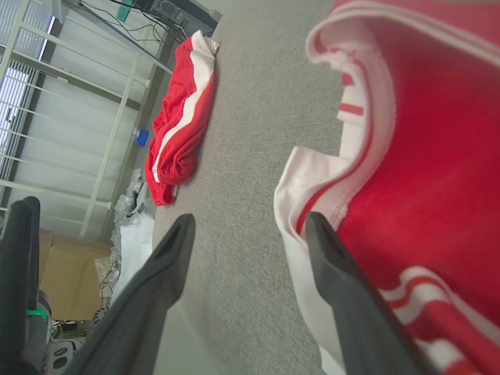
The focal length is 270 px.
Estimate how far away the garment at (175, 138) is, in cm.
37.7
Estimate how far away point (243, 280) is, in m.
0.21
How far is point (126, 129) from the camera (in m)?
2.66
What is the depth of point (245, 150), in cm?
23.7
